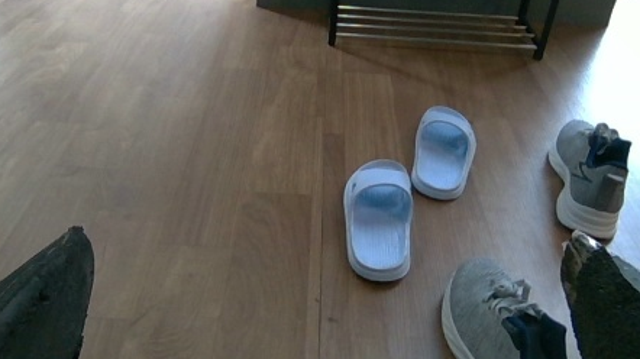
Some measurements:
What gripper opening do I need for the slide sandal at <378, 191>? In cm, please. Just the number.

8.5

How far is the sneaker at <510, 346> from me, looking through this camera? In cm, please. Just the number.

56.3

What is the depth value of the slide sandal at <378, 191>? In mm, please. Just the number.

782

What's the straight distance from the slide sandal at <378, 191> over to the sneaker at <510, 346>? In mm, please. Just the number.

269

